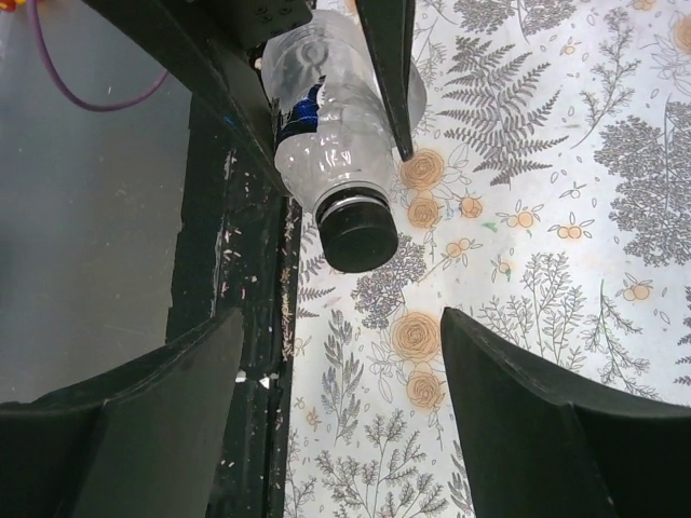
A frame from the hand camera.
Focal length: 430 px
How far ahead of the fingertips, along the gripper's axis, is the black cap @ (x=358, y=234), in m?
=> around 0.027 meters
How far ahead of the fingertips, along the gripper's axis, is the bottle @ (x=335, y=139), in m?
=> around 0.067 meters
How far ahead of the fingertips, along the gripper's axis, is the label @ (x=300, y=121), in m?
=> around 0.076 meters
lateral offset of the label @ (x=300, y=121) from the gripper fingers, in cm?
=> left: 1.8 centimeters
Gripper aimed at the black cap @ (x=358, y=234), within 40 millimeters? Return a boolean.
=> true
